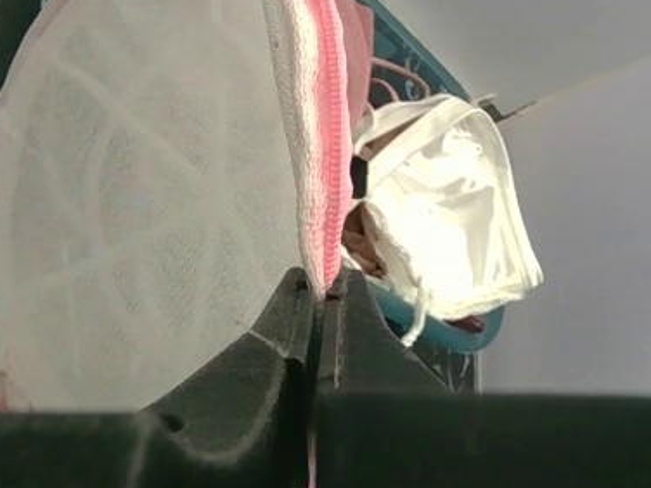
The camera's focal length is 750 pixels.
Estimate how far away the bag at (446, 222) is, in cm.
53.1
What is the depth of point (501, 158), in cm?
54.8
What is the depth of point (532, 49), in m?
0.828
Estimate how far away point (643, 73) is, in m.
0.806
